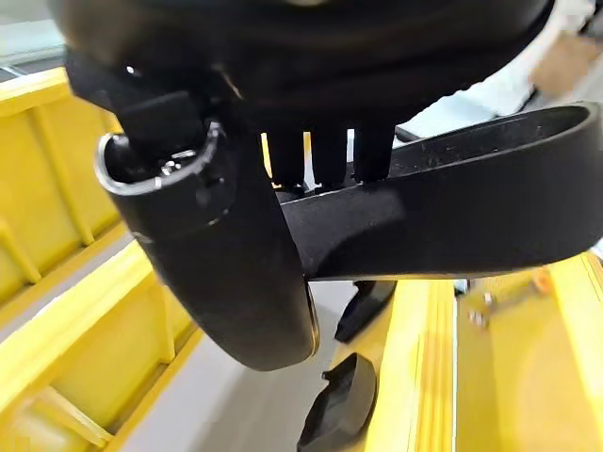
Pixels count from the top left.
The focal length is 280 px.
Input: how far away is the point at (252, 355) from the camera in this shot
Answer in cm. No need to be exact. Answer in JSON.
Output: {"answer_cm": 9}
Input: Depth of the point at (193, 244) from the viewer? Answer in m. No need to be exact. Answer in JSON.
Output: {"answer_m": 0.06}
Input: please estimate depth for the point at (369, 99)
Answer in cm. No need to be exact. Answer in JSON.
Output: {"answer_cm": 6}
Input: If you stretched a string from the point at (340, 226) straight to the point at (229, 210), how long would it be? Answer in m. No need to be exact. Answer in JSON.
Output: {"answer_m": 0.05}
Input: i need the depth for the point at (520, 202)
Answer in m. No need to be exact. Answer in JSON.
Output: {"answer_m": 0.07}
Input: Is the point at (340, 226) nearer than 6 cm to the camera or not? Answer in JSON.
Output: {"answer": false}
